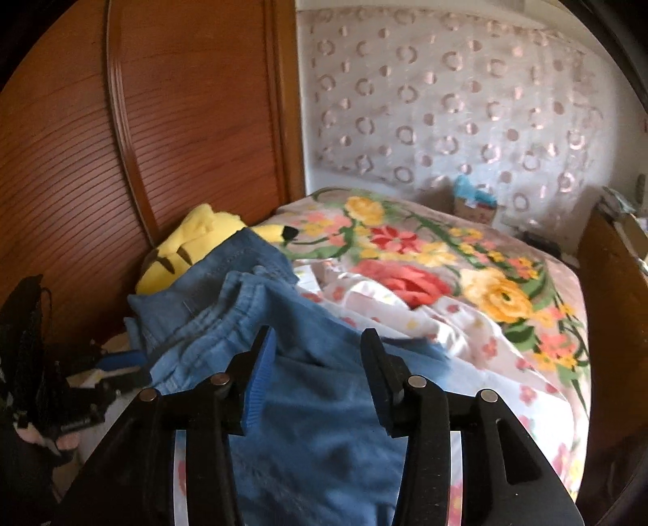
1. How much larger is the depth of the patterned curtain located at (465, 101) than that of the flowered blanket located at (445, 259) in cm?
I'd say 27.3 centimetres.
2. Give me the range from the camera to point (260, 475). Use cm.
Somewhere near 15.8 centimetres.
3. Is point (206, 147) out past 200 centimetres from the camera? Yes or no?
No
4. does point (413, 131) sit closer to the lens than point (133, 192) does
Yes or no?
No
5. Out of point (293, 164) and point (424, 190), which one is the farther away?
Point (293, 164) is further away.
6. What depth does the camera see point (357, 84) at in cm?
It's 147.9 centimetres away.
